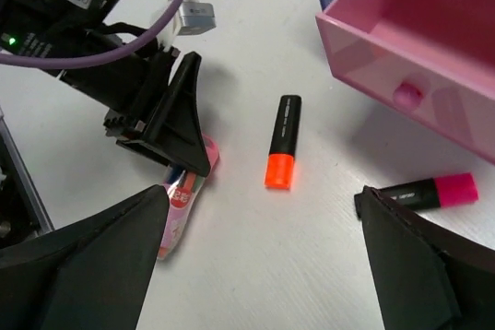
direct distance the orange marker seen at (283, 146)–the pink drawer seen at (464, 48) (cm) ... 18.4
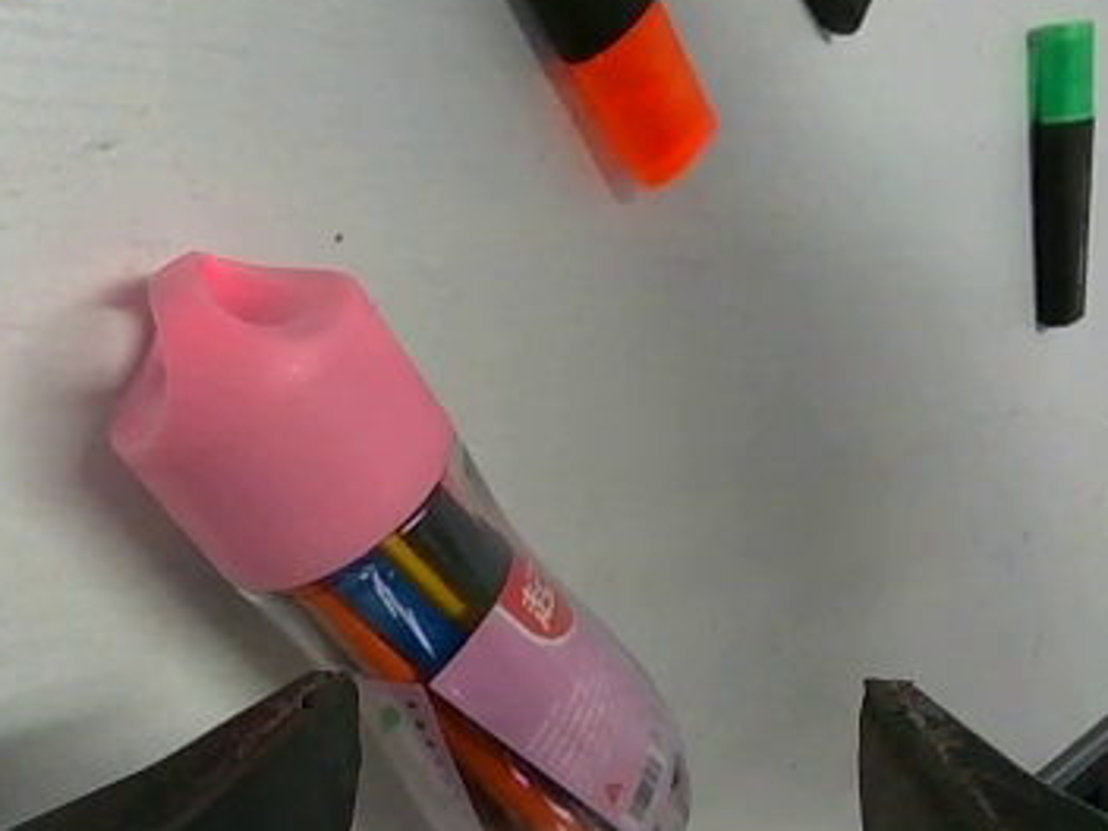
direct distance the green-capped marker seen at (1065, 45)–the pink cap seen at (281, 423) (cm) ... 35.8
